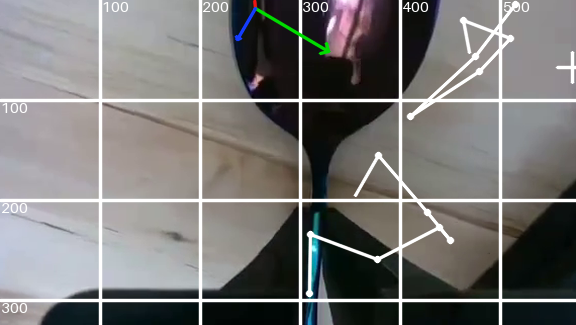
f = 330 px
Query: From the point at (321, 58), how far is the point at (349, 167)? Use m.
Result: approx. 0.033m
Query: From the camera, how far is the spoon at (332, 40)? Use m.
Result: approx. 0.077m
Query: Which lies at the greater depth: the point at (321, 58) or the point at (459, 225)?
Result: the point at (459, 225)
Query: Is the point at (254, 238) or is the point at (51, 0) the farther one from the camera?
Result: the point at (254, 238)
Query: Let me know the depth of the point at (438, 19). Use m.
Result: approx. 0.078m
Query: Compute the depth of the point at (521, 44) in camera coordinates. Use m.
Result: approx. 0.082m
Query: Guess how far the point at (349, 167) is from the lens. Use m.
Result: approx. 0.097m
